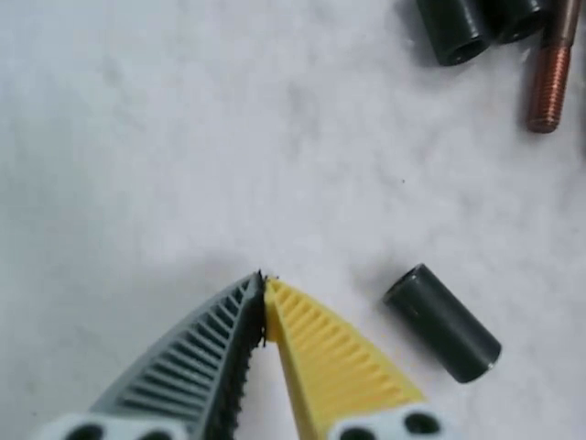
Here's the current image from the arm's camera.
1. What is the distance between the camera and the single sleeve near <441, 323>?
Close to 12.3 centimeters.
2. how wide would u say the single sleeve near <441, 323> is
1.6 centimeters or so.
